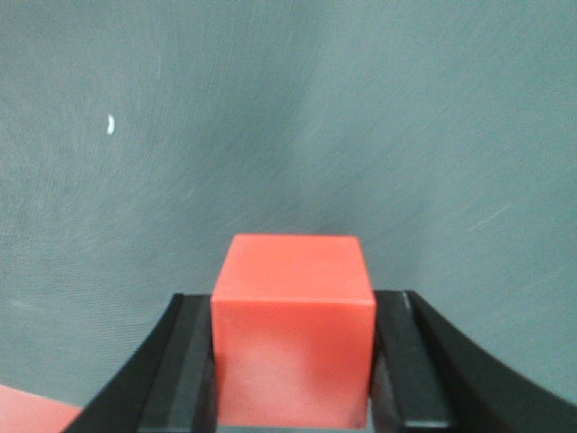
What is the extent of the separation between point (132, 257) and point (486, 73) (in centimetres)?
21.0

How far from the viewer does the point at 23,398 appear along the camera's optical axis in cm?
24.5

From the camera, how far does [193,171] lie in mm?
244

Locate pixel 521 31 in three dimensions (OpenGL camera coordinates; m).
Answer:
(0.120, 0.088, -0.232)

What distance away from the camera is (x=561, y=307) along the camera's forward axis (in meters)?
0.217

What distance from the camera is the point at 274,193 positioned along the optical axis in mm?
238

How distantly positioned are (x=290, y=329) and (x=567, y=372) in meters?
0.184

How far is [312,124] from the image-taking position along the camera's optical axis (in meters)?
0.239

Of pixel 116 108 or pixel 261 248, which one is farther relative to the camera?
pixel 116 108

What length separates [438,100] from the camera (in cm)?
23.3

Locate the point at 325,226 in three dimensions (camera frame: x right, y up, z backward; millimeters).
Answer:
(19, -13, -233)

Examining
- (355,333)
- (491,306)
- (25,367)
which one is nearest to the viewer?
(355,333)

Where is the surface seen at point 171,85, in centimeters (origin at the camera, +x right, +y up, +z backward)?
(-6.5, 6.5, -25.1)

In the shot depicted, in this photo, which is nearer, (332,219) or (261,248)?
(261,248)

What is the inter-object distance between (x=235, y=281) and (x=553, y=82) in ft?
0.677

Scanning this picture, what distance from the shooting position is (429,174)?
0.229 m

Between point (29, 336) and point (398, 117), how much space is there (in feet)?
0.768

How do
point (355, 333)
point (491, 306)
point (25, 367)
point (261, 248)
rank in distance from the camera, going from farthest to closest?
point (25, 367) → point (491, 306) → point (261, 248) → point (355, 333)

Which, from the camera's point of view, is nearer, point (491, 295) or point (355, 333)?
point (355, 333)

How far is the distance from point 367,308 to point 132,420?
0.049m

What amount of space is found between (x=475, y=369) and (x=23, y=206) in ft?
0.839

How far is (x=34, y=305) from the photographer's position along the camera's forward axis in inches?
9.84

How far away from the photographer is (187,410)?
0.075 metres
